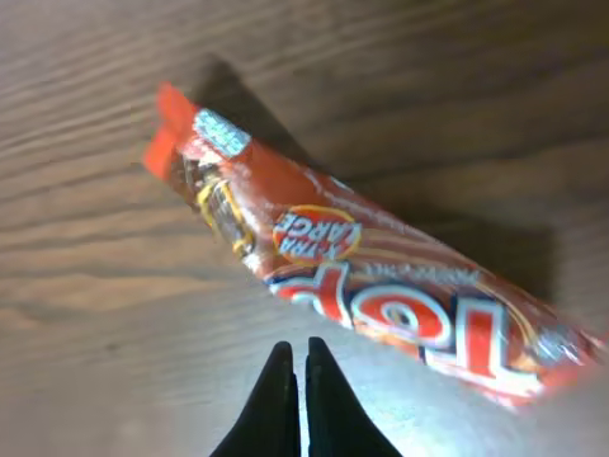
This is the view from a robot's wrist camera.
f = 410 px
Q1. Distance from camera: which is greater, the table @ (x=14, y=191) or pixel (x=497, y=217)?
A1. The table @ (x=14, y=191).

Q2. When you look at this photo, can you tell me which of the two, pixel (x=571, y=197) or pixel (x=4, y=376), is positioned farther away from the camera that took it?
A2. Pixel (x=4, y=376).

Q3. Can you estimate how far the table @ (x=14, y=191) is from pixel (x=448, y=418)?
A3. About 22.0 cm.

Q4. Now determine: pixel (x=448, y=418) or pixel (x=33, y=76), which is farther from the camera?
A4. Pixel (x=33, y=76).

